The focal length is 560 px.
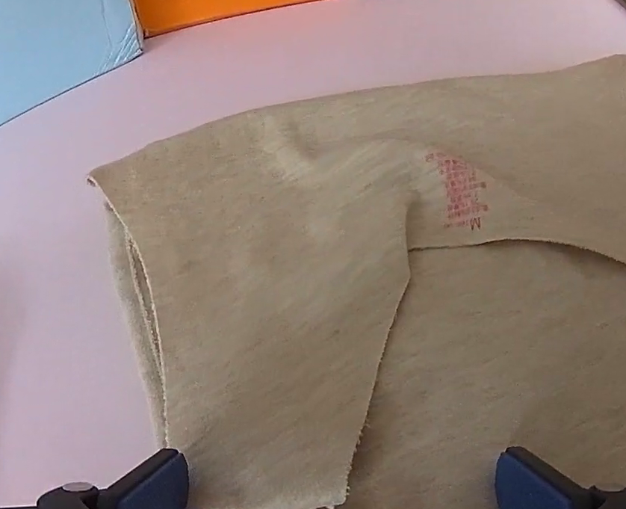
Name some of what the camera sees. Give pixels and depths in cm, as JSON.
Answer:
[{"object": "table", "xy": [39, 286], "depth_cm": 23.3}]

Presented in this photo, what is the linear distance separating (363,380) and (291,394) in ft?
0.075

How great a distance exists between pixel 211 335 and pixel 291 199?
0.072 m

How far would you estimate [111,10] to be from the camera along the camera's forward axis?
1.240 ft

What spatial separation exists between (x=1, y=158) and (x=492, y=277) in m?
0.317

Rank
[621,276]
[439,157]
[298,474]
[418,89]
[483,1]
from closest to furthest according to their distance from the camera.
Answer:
[298,474] < [621,276] < [439,157] < [418,89] < [483,1]

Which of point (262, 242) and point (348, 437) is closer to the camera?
point (348, 437)

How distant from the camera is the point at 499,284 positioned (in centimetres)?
19.5

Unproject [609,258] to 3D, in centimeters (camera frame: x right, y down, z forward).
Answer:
(11.5, -0.1, 19.7)

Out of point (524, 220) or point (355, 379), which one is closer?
point (355, 379)

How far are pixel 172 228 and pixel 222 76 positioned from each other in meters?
0.177

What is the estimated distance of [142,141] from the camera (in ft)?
1.024

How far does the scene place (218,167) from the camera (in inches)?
9.48

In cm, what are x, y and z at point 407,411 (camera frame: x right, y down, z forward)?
(2.8, 4.7, 16.2)

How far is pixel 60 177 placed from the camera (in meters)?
0.299

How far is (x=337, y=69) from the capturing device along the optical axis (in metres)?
0.347

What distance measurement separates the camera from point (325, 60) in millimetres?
360

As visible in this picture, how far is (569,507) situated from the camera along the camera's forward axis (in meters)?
0.095
